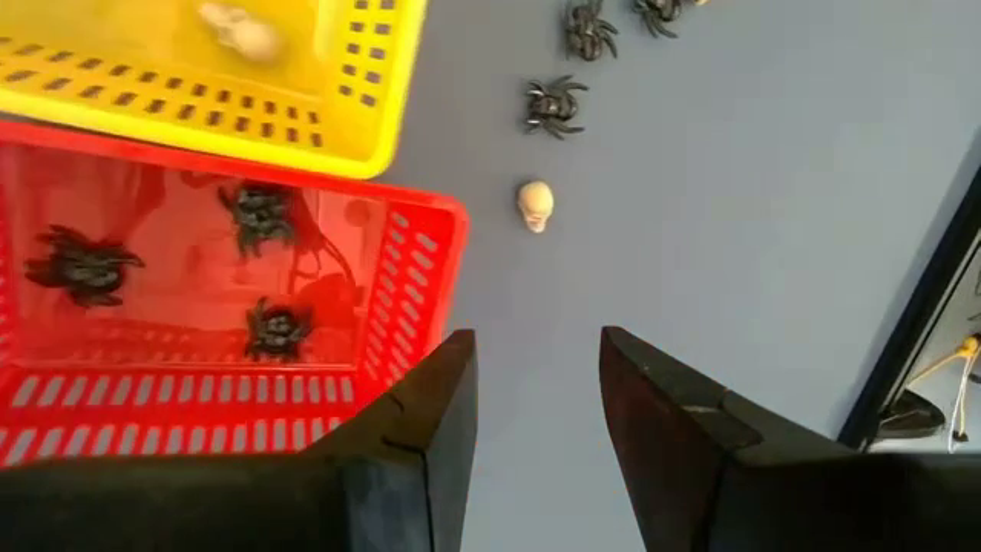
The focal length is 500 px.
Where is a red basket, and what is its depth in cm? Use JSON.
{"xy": [131, 381], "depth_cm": 19.4}
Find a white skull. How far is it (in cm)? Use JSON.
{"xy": [537, 201], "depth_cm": 22.6}
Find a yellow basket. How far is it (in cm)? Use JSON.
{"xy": [117, 66], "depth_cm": 15.2}
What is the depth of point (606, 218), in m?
0.26
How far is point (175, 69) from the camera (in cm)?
16.5
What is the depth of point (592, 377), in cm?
29.6
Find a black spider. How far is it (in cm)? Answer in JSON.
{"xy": [83, 267], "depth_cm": 17.6}
